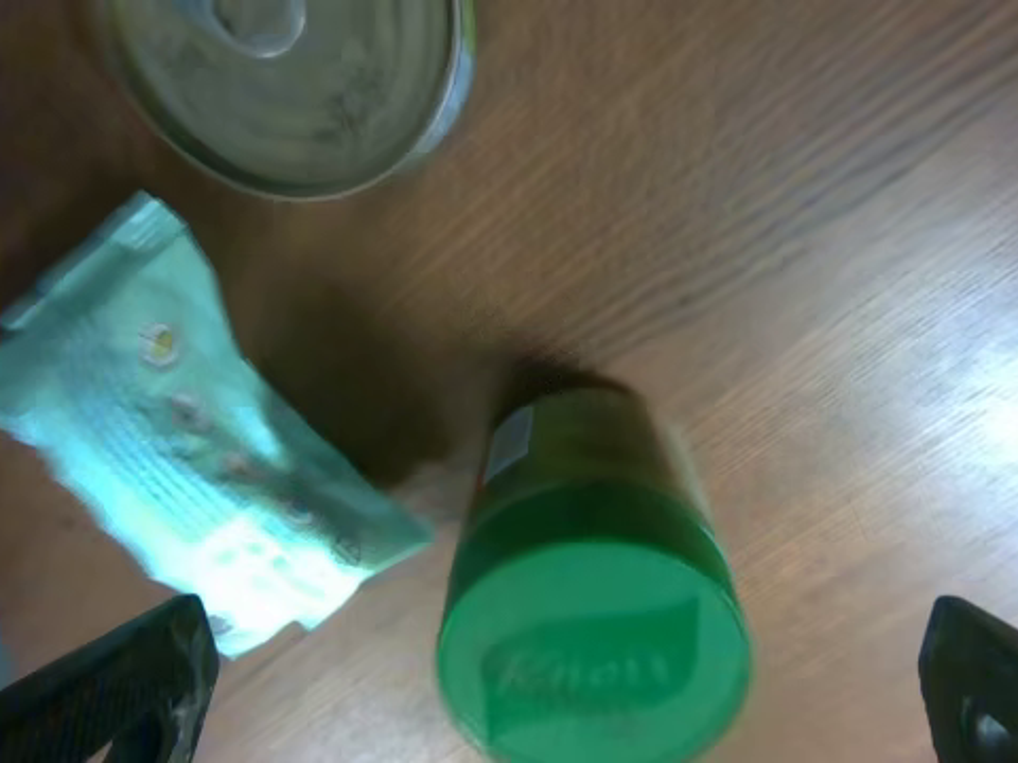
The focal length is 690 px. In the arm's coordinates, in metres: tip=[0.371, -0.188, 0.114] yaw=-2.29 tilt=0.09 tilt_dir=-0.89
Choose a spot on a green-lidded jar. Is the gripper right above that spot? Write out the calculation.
Green-lidded jar: pixel (590, 605)
Going straight down, the gripper lands at: (569, 362)
Gap right in the picture ≈ 0.004 m
Gap up in the picture ≈ -0.023 m
Picture right, in the arm's axes = (cos(yaw), sin(yaw)) = (cos(-2.29), sin(-2.29)) = (-0.659, -0.752)
Picture up, in the arm's axes = (-sin(yaw), cos(yaw)) = (0.752, -0.659)
Move = gap right × picture right + gap up × picture up = 0.004 × (-0.659, -0.752) + (-0.023) × (0.752, -0.659) = (-0.020, 0.012) m
Goal = tip + move = (0.371, -0.188) + (-0.020, 0.012) = (0.351, -0.176) m
Length of the move = √((-0.020)² + 0.012²) = 0.023 m
Lined up (within 0.02 m)? 0.023 ≥ 0.02, so no
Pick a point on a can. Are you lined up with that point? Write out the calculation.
Can: pixel (293, 77)
Going straight down, the gripper lands at: (569, 362)
Gap right in the picture ≈ -0.061 m
Gap up in the picture ≈ 0.077 m
Picture right, in the arm's axes = (cos(yaw), sin(yaw)) = (cos(-2.29), sin(-2.29)) = (-0.659, -0.752)
Picture up, in the arm's axes = (-sin(yaw), cos(yaw)) = (0.752, -0.659)
Move = gap right × picture right + gap up × picture up = -0.061 × (-0.659, -0.752) + 0.077 × (0.752, -0.659) = (0.098, -0.005) m
Goal = tip + move = (0.371, -0.188) + (0.098, -0.005) = (0.469, -0.193) m
Length of the move = √(0.098² + (-0.005)²) = 0.098 m
Lined up (within 0.02 m)? 0.098 ≥ 0.02, so no
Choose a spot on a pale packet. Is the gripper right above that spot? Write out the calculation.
Pale packet: pixel (179, 433)
Going straight down, the gripper lands at: (569, 362)
Gap right in the picture ≈ -0.097 m
Gap up in the picture ≈ -0.006 m
Picture right, in the arm's axes = (cos(yaw), sin(yaw)) = (cos(-2.29), sin(-2.29)) = (-0.659, -0.752)
Picture up, in the arm's axes = (-sin(yaw), cos(yaw)) = (0.752, -0.659)
Move = gap right × picture right + gap up × picture up = -0.097 × (-0.659, -0.752) + (-0.006) × (0.752, -0.659) = (0.059, 0.077) m
Goal = tip + move = (0.371, -0.188) + (0.059, 0.077) = (0.430, -0.111) m
Length of the move = √(0.059² + 0.077²) = 0.097 m
Lined up (within 0.02 m)? 0.097 ≥ 0.02, so no
